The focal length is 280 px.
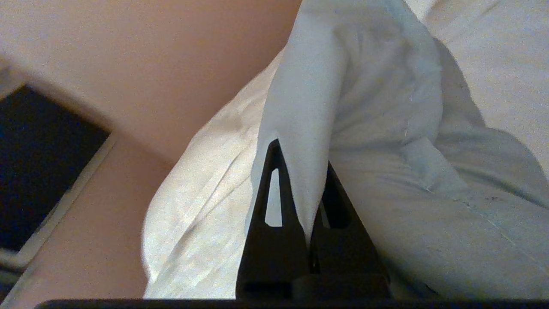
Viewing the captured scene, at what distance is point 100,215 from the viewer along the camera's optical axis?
7.038ft

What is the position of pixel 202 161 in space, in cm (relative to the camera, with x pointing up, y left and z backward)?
(-2.4, 32.2, -122.1)

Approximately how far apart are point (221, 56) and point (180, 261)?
1.53 m

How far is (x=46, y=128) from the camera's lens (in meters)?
2.13

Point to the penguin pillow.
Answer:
(377, 129)

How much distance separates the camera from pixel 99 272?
195.8 centimetres

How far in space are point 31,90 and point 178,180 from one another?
1874mm

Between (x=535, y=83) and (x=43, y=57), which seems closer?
(x=535, y=83)

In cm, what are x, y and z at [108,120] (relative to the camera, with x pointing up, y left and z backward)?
(32.9, 154.5, -254.8)

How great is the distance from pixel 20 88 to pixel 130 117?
78.0cm

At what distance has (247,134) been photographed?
1.16m

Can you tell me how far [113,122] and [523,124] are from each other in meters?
2.87

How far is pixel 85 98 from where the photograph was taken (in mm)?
2372

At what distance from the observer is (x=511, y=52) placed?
568mm

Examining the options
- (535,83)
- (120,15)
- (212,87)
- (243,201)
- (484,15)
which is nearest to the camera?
(535,83)

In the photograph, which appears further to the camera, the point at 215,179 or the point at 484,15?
the point at 215,179

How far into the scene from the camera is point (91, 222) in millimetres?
2074

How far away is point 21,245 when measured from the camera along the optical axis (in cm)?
170.9
